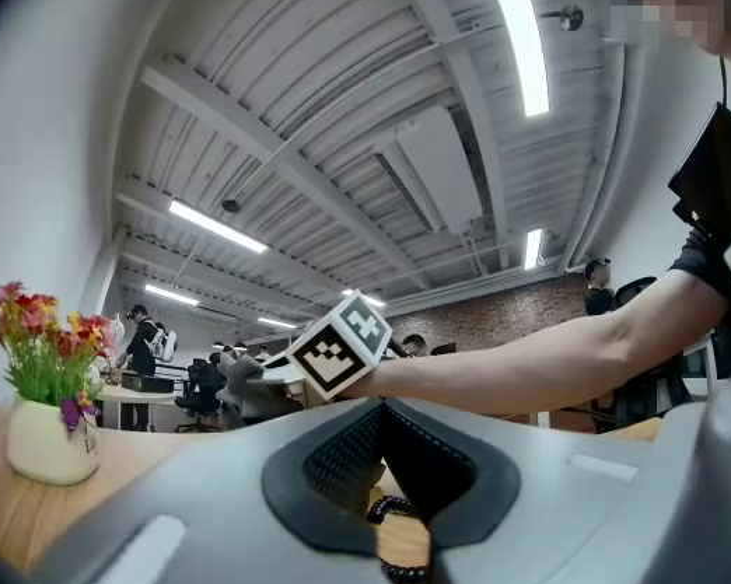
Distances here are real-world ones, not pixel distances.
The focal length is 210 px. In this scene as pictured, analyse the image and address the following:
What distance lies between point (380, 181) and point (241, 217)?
6.393 ft

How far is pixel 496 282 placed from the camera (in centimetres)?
373.5

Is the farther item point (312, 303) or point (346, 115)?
point (312, 303)

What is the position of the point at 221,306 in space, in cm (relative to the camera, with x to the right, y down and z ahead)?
(-353.9, 32.6, 471.9)

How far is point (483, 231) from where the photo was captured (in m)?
2.922

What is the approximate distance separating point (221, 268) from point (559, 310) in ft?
21.556

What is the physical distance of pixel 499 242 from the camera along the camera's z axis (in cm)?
281.1

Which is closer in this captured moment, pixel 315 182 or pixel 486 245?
pixel 315 182

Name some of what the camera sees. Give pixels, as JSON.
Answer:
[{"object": "flower pot", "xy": [51, 439]}]

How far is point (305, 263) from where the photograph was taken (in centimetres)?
384.5

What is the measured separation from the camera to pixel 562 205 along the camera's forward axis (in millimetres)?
2150

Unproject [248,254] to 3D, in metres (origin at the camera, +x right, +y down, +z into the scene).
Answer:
(-1.950, -0.633, 3.298)

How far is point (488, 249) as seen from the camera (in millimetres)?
2948

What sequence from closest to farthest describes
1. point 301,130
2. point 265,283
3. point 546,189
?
point 301,130 < point 546,189 < point 265,283

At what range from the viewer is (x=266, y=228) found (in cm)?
295.2

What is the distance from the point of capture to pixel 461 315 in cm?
405.5

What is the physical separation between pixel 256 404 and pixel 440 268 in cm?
398.4

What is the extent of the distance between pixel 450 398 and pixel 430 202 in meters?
2.461
